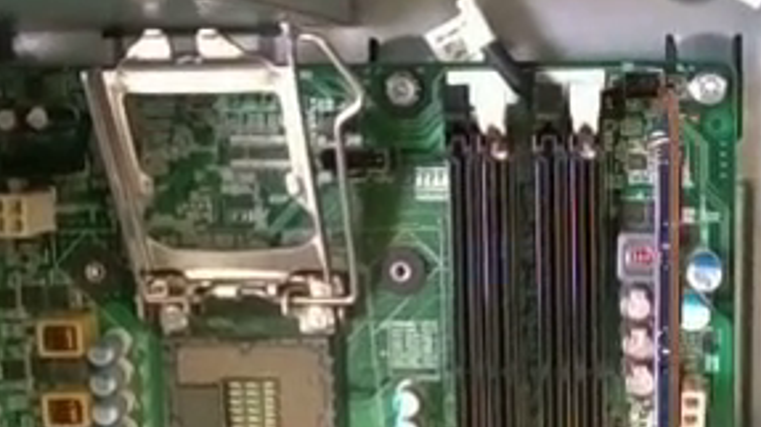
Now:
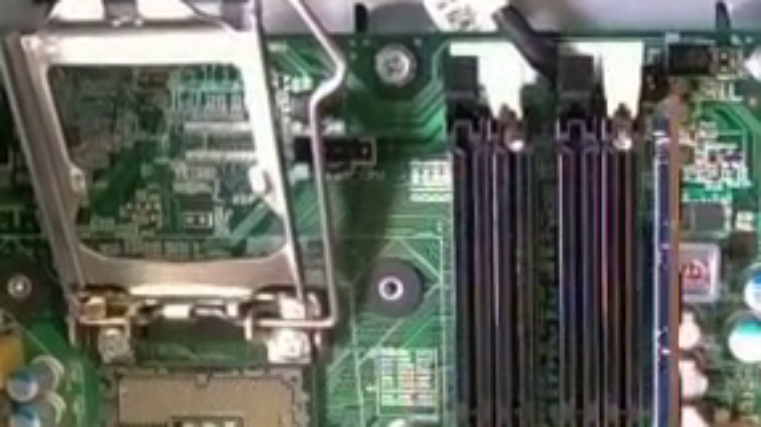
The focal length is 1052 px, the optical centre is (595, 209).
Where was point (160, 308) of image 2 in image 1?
[212, 289]
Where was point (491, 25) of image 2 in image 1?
[480, 56]
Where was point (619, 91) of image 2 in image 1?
[582, 112]
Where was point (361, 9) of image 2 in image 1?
[374, 42]
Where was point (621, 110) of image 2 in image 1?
[585, 127]
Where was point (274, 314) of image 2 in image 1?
[305, 293]
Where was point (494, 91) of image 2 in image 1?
[482, 111]
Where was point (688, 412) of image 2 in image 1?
[640, 370]
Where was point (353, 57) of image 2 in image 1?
[368, 82]
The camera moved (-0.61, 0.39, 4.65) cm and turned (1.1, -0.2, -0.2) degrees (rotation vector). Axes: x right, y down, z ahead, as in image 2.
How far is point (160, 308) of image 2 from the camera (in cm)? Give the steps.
Same point in image 1: (212, 289)
Lens distortion: small
Corrected for the turn = (212, 289) rotated by (-1.1, 0.2, 0.2) degrees = (215, 308)
Disparity in x = 215 − 160 = 55 px
Pixels from centre = 215 − 595 = -380 px
Depth = (focal length × move right − pixels from centre × move ahead) / disparity = (1052 × (-0.61) − (-380) × 4.65) / 55 = (-641.72 − (-1767)) / 55 = 1125.28 / 55 = 20.5 cm
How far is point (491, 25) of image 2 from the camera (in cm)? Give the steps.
Same point in image 1: (480, 56)
Lens distortion: small
Corrected for the turn = (480, 56) rotated by (-1.1, 0.2, 0.2) degrees = (485, 76)
Disparity in y = 76 − 25 = 51 px
Pixels from centre = 76 − 209 = -133 px
Depth = (focal length × move down − pixels from centre × move ahead) / disparity = (1052 × 0.39 − (-133) × 4.65) / 51 = (410.28 − (-618.45)) / 51 = 1028.73 / 51 = 20.2 cm
